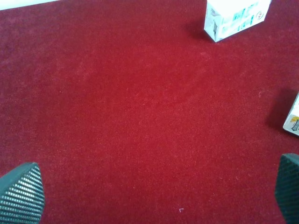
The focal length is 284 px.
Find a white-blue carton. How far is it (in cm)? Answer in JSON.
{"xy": [236, 17], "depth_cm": 48.6}
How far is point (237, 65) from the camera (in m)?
0.482
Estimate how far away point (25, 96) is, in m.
0.470
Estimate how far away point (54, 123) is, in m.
0.438
